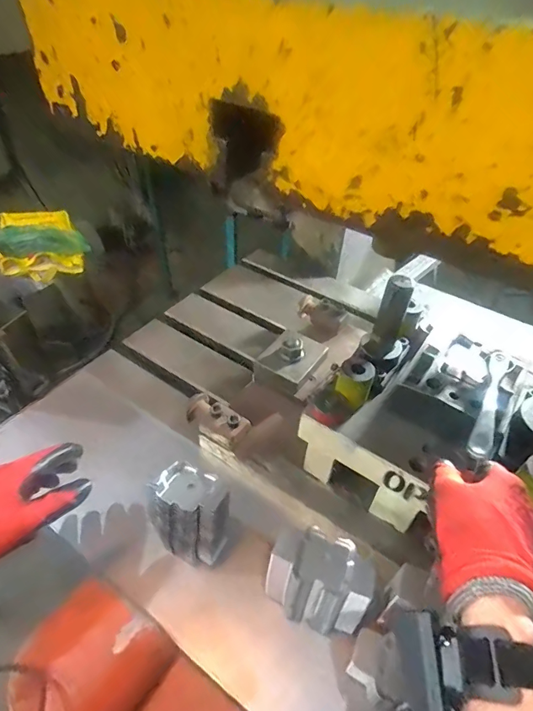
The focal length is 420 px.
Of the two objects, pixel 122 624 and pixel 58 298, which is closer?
pixel 122 624

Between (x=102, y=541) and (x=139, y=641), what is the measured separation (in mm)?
129

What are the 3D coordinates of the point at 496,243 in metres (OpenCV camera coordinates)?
(0.090, -0.044, 0.166)

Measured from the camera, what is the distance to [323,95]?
17.4cm

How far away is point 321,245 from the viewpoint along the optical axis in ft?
3.022

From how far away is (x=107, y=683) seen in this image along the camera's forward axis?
40.7 cm

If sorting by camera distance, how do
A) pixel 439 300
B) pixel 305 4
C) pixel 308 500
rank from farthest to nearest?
1. pixel 439 300
2. pixel 308 500
3. pixel 305 4

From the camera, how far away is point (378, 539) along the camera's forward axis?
527 millimetres

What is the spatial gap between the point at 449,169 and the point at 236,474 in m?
0.490

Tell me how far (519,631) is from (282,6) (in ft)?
1.095

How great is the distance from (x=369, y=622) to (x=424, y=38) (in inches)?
20.07

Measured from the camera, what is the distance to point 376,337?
535 mm

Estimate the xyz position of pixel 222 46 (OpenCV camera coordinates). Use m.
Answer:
(-0.019, -0.136, 0.186)

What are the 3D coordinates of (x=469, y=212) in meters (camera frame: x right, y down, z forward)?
(0.080, -0.056, 0.166)

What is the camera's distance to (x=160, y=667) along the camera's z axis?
0.430 m

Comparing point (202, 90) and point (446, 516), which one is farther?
point (446, 516)

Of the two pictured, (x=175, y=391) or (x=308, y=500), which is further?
(x=175, y=391)

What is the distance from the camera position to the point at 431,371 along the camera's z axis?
1.627 ft

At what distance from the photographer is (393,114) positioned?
162 millimetres

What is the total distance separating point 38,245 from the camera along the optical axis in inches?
60.08

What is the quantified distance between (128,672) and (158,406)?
37.4cm

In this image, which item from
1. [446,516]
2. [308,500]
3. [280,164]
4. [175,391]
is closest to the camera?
[280,164]
